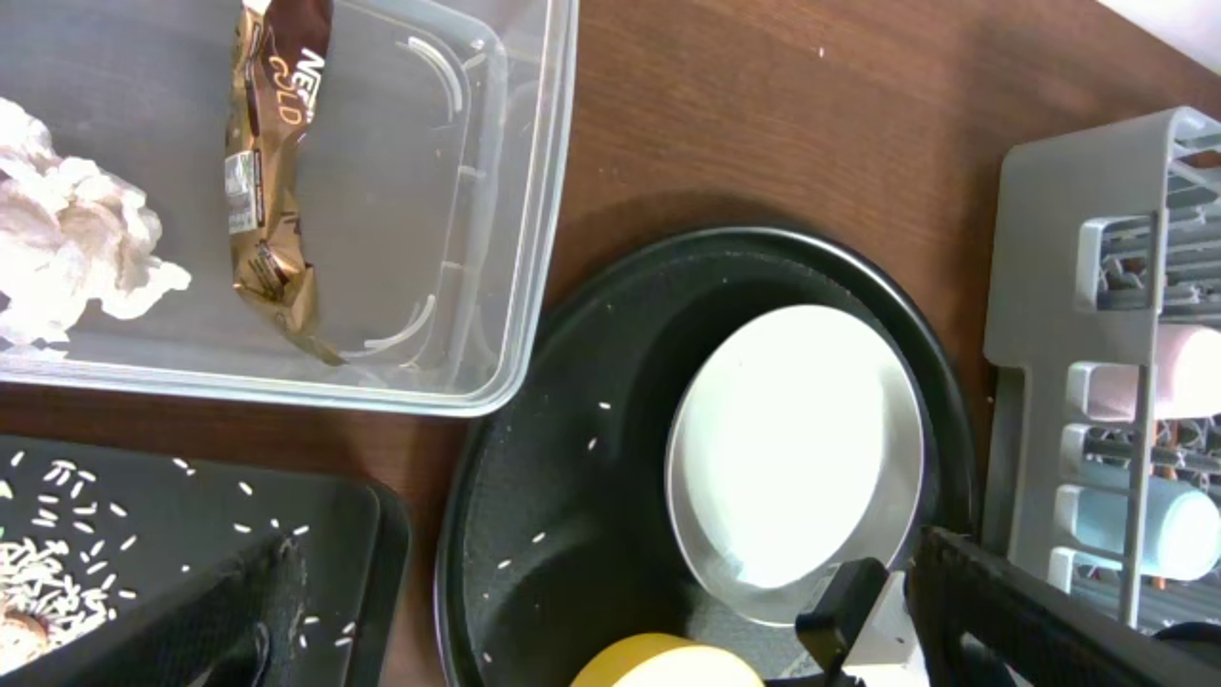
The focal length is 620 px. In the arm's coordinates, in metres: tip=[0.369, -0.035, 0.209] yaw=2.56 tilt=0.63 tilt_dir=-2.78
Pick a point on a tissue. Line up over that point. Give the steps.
Tissue: at (67, 222)
Spot straight below the gripper: (431, 429)
Gap right in the image ≈ -0.126 m
Gap up in the image ≈ 0.077 m
Image right, in the arm's axes = (cos(yaw), sin(yaw)) = (cos(2.56), sin(2.56)) = (-0.836, 0.549)
Image up, in the arm's axes = (-sin(yaw), cos(yaw)) = (-0.549, -0.836)
Move = gap right * image right + gap up * image up = -0.126 * (-0.836, 0.549) + 0.077 * (-0.549, -0.836) = (0.063, -0.134) m
Target = tip + move = (0.369, -0.035) + (0.063, -0.134) = (0.432, -0.169) m
Length of the move = sqrt(0.063^2 + (-0.134)^2) = 0.148 m
Lined up before the move (within 0.02 m)? 0.148 >= 0.02, so no
